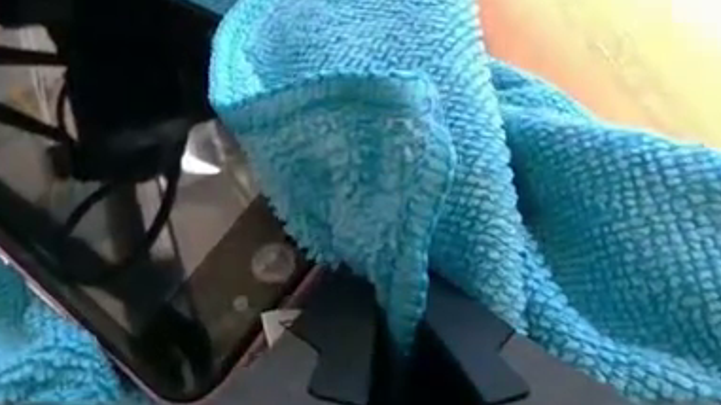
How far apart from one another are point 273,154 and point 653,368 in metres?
0.067

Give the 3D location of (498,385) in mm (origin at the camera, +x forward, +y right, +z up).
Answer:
(63, 14, -19)

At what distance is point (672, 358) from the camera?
0.096m

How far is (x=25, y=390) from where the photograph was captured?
0.111 m

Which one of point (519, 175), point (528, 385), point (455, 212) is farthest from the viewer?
point (519, 175)

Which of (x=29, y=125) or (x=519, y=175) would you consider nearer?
(x=519, y=175)

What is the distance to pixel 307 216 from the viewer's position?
0.328 ft

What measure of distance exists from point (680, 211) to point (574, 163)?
18 millimetres

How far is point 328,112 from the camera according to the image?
0.297 ft

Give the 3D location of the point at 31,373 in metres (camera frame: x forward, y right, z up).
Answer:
(0.112, -0.061, -0.032)

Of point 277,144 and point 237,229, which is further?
point 237,229

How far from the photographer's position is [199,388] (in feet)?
0.361

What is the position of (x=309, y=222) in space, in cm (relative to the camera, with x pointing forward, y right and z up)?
(10.0, -0.8, -0.3)

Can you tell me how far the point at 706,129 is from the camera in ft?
0.436

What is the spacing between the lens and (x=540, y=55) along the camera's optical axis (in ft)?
0.491

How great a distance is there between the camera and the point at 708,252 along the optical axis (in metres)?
0.096

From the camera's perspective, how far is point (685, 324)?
96 mm

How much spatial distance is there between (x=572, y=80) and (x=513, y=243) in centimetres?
7.1

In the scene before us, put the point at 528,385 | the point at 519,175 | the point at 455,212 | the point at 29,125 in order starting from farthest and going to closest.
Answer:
the point at 29,125 > the point at 519,175 > the point at 455,212 > the point at 528,385

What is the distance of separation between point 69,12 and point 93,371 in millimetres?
90

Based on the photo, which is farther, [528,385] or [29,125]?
[29,125]

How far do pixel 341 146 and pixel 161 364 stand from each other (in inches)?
2.16

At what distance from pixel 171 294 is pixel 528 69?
9.7 cm
